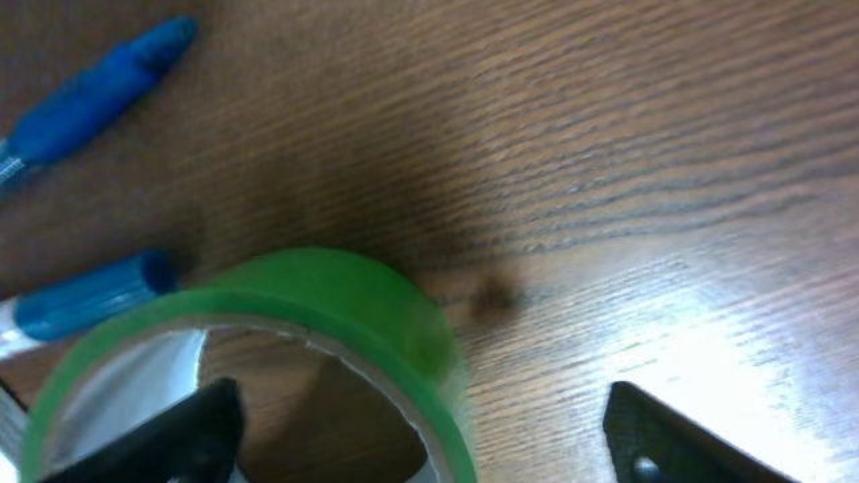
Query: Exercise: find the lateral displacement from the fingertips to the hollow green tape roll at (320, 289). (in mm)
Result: left 20mm
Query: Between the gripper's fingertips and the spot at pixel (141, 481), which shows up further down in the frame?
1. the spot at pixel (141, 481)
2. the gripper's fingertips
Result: 1. the spot at pixel (141, 481)
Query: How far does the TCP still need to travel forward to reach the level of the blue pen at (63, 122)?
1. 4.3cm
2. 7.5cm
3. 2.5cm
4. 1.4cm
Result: 1. 4.3cm
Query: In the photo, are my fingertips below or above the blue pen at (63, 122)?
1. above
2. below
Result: 2. below
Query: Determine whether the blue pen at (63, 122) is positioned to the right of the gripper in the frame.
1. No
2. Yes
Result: 1. No
